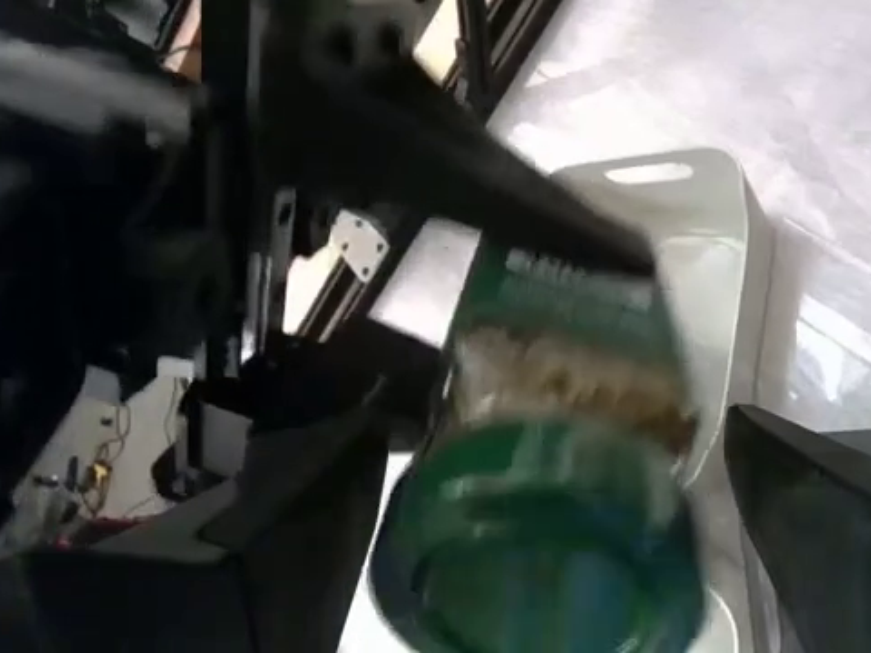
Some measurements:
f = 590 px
**Question:** Please find the distance between the green lid and the gripper's fingertips. Tell me briefly.
**Answer:** The green lid lies roughly 4 centimeters from the fingertips.

